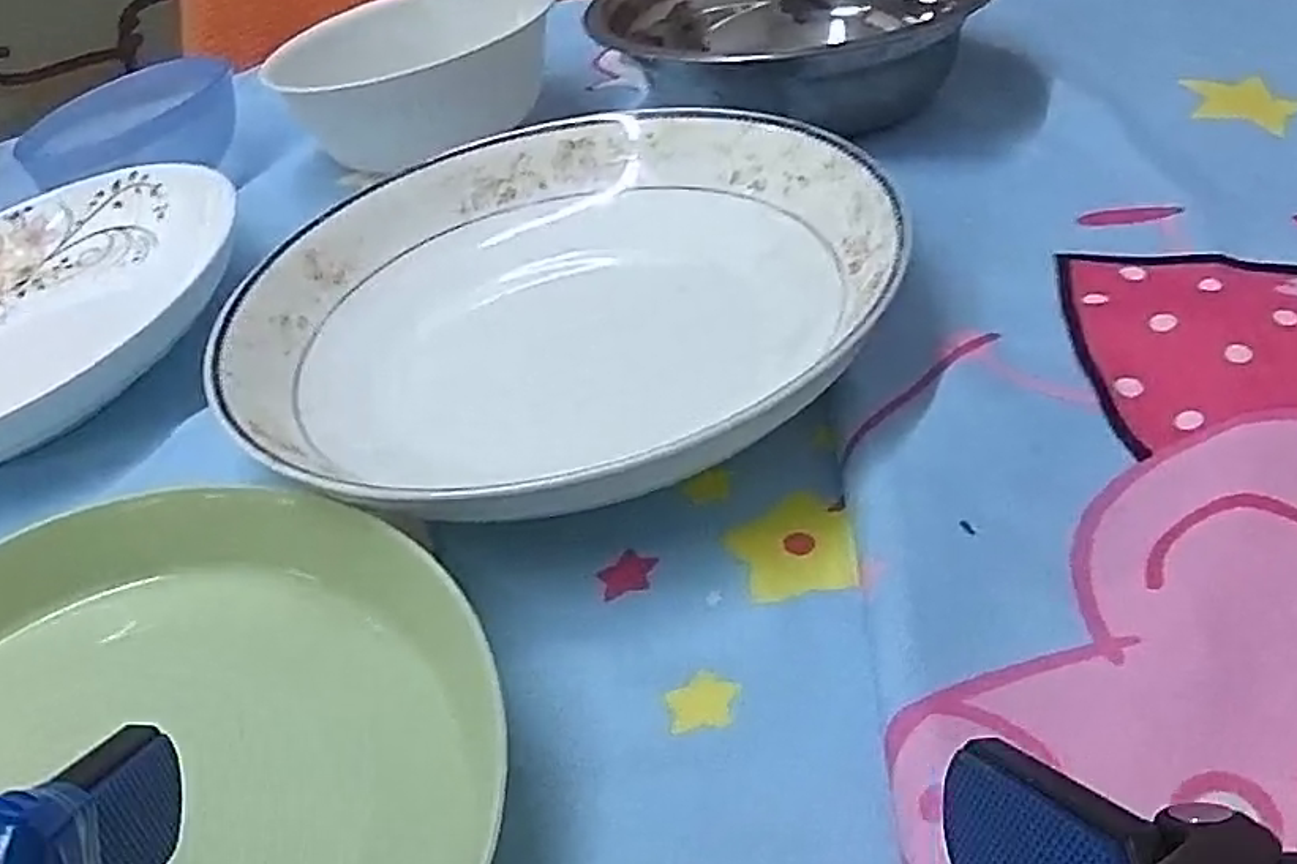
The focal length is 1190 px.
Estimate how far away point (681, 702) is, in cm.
20.8
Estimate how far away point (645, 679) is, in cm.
21.4
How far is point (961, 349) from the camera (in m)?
0.269
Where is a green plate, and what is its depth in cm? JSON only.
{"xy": [316, 670], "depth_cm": 23.0}
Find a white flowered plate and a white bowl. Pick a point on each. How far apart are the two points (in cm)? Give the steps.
White flowered plate: pixel (35, 313), depth ≈ 40.2 cm
White bowl: pixel (403, 79), depth ≈ 37.7 cm
Difference across the image ≈ 16.0 cm
Depth difference = 40.2 - 37.7 = 2.5 cm
Distance = sqrt(difference across the image^2 + depth difference^2) = sqrt(16.0^2 + 2.5^2) = 16.2 cm
